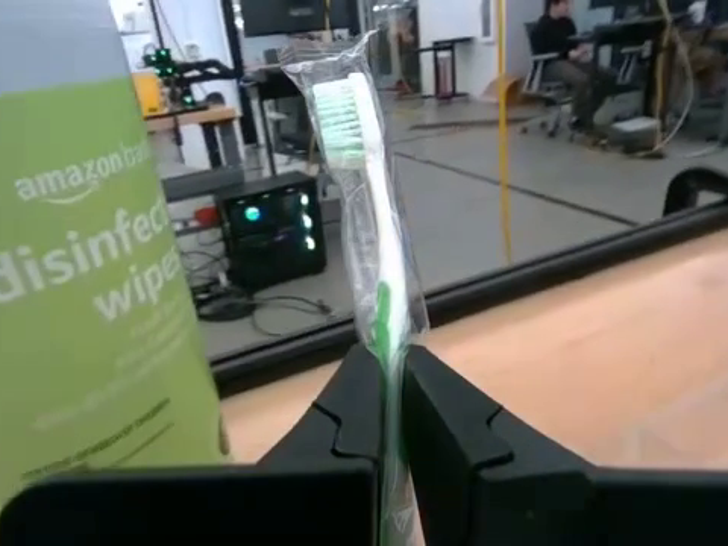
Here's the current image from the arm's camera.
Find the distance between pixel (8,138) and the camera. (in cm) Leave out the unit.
11.8
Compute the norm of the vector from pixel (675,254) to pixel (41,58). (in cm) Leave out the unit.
44.7
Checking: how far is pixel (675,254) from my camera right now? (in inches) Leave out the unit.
16.2
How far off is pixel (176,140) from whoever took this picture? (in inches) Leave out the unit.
91.7
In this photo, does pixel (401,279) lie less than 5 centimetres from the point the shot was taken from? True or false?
False.
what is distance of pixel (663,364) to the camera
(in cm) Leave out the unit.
28.4
